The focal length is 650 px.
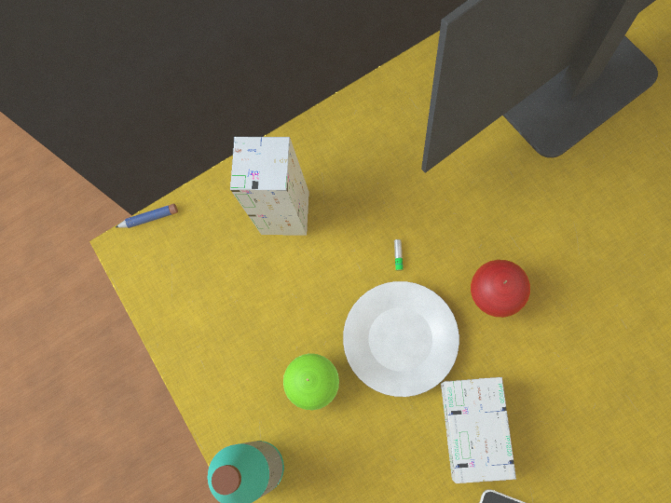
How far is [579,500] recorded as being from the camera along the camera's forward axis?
83.3 centimetres

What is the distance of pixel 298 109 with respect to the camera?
1.477 metres

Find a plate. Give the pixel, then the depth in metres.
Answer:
[401,339], 0.898 metres

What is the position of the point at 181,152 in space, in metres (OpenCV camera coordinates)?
(-0.321, -0.206, 1.355)

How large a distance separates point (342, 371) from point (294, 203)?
244mm

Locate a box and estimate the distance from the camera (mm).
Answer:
(270, 184), 763 mm

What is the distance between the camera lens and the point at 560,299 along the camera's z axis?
89.8cm

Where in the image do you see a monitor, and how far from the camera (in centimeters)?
[531,50], 74.7 centimeters

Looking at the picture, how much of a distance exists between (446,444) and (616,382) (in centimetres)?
23.9

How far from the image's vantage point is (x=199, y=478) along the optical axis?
1472 mm

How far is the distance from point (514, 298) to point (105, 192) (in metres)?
0.871

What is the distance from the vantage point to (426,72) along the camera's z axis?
0.999 metres

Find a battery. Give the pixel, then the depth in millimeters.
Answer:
[398, 255], 921 millimeters

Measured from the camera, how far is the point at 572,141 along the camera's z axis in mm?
943

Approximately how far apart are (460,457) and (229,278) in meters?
0.400

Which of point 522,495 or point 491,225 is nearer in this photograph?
point 522,495

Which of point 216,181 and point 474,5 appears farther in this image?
point 216,181

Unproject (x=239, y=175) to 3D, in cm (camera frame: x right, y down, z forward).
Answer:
(-11.4, -9.0, 76.9)

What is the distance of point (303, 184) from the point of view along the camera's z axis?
903 millimetres

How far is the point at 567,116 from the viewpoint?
953mm

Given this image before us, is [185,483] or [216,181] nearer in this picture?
[216,181]
